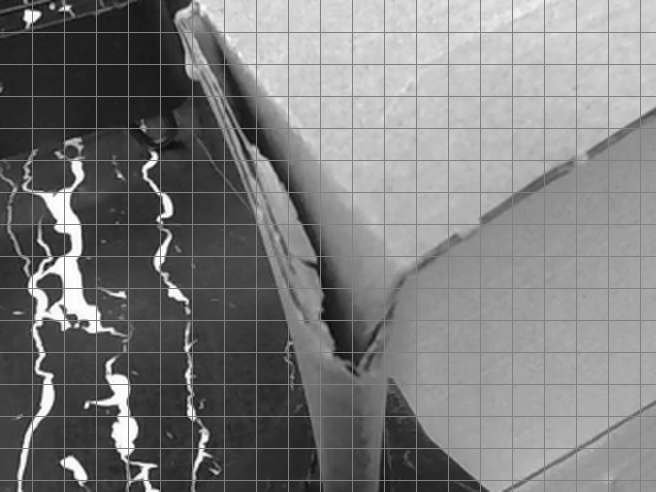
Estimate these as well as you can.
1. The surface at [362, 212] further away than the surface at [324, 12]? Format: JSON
{"estimate": false}
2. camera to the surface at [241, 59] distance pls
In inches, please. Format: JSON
{"estimate_in": 3.7}
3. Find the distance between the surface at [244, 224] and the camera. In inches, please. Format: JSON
{"estimate_in": 10.9}
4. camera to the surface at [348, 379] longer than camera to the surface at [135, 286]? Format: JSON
{"estimate": false}
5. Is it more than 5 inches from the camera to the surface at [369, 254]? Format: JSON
{"estimate": false}
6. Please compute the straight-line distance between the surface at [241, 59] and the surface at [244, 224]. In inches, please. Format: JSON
{"estimate_in": 7.3}
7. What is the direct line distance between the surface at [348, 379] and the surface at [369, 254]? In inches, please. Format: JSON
{"estimate_in": 0.5}
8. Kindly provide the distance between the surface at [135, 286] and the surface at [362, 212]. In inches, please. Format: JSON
{"estimate_in": 8.3}
